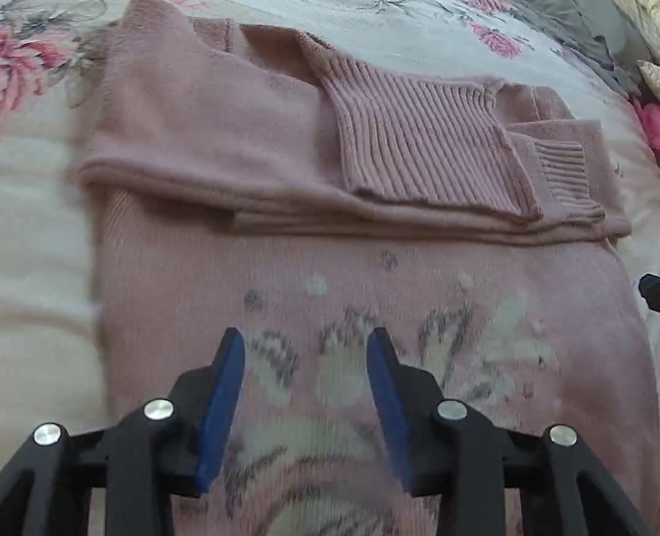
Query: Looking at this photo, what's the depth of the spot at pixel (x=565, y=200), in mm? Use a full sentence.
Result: Seen from the camera, the spot at pixel (x=565, y=200) lies at a depth of 311 mm.
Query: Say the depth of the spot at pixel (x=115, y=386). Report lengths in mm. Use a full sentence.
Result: Looking through the camera, the spot at pixel (x=115, y=386) is about 129 mm away.
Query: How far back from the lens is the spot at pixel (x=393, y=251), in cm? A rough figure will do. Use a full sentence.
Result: The spot at pixel (x=393, y=251) appears at a camera distance of 22 cm.
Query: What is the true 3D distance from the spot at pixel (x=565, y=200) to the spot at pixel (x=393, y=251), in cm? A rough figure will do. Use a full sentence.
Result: The real-world distance between the spot at pixel (x=565, y=200) and the spot at pixel (x=393, y=251) is approximately 21 cm.
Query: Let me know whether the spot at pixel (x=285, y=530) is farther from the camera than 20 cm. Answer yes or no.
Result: no
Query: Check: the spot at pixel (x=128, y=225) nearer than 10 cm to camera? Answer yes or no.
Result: no
